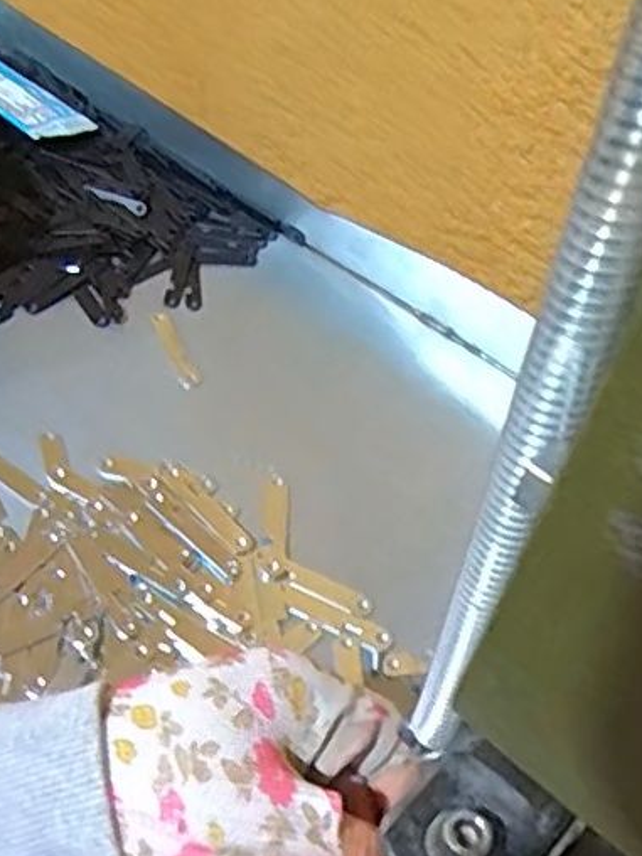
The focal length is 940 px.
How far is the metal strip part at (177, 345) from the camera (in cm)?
48.2
